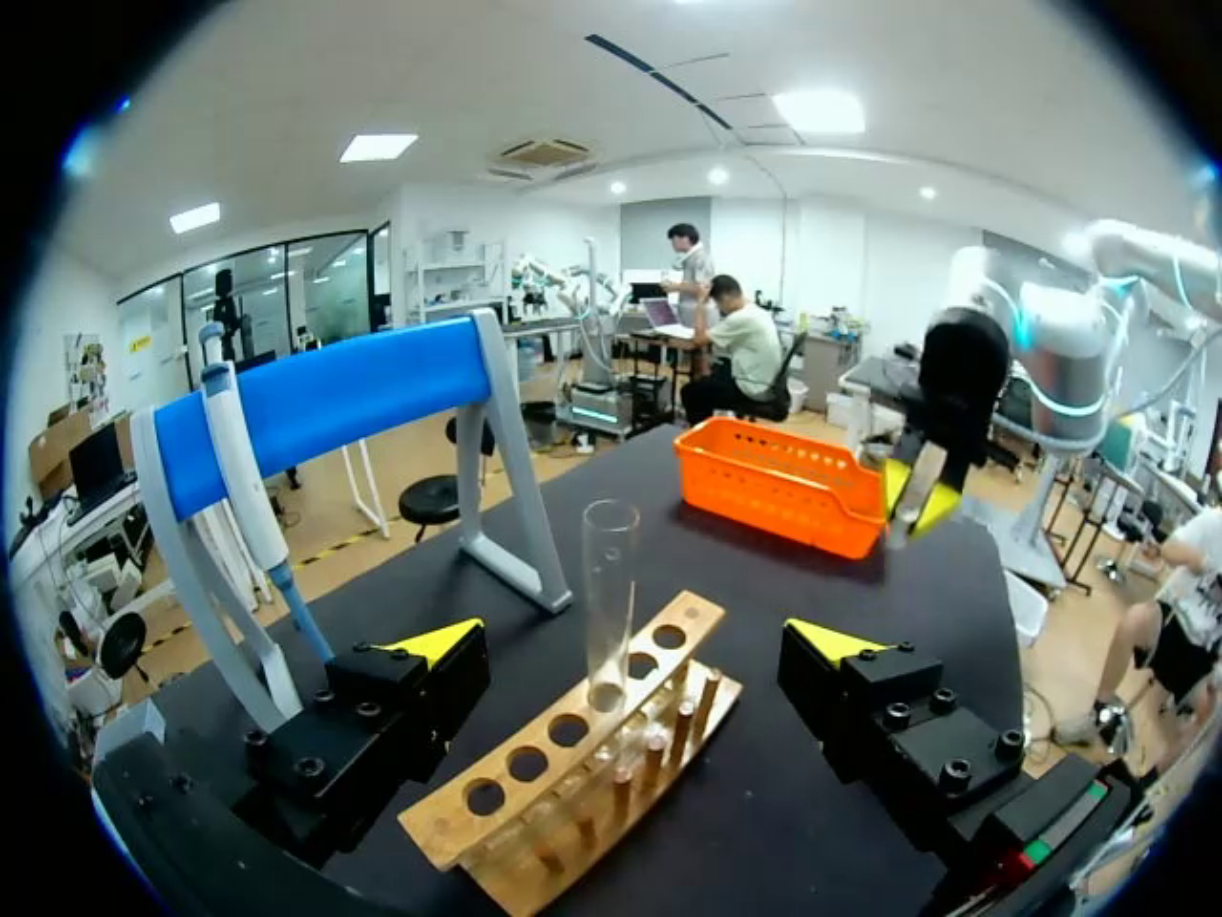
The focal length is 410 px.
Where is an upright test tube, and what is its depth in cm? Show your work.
Position in the image: (608, 595)
Opposite edges: (585, 606), (632, 606)
Span in the image = 632 - 585 = 47 px
Real span ≈ 1.9 cm
Depth = focal length · real span / span in the image = 410 · 1.9 / 47 = 16.6 cm
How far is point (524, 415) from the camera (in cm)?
265.6
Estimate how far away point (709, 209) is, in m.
4.73
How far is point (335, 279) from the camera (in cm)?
394.2
